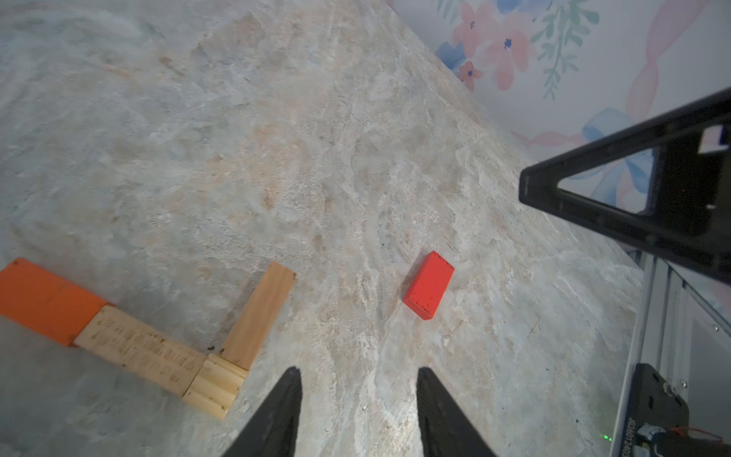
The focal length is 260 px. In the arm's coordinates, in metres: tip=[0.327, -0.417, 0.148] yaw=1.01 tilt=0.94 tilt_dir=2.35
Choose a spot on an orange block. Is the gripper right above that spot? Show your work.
Orange block: pixel (57, 319)
Spot straight below the gripper: (312, 368)
Gap right in the picture ≈ -0.165 m
Gap up in the picture ≈ 0.029 m
Picture right, in the arm's axes = (cos(yaw), sin(yaw)) = (cos(1.01), sin(1.01)) = (0.532, 0.847)
Picture up, in the arm's axes = (-sin(yaw), cos(yaw)) = (-0.847, 0.532)
Move = gap right * picture right + gap up * picture up = -0.165 * (0.532, 0.847) + 0.029 * (-0.847, 0.532) = (-0.112, -0.124) m
New position = tip + move = (0.327, -0.417) + (-0.112, -0.124) = (0.215, -0.541) m
Length of the move = sqrt((-0.112)^2 + (-0.124)^2) = 0.167 m
Lined up (within 0.02 m)? 0.167 >= 0.02, so no
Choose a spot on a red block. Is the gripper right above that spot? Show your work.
Red block: pixel (427, 289)
Spot straight below the gripper: (312, 368)
Gap right in the picture ≈ 0.106 m
Gap up in the picture ≈ 0.064 m
Picture right, in the arm's axes = (cos(yaw), sin(yaw)) = (cos(1.01), sin(1.01)) = (0.532, 0.847)
Picture up, in the arm's axes = (-sin(yaw), cos(yaw)) = (-0.847, 0.532)
Move = gap right * picture right + gap up * picture up = 0.106 * (0.532, 0.847) + 0.064 * (-0.847, 0.532) = (0.002, 0.124) m
New position = tip + move = (0.327, -0.417) + (0.002, 0.124) = (0.329, -0.293) m
Length of the move = sqrt(0.002^2 + 0.124^2) = 0.124 m
Lined up (within 0.02 m)? 0.124 >= 0.02, so no
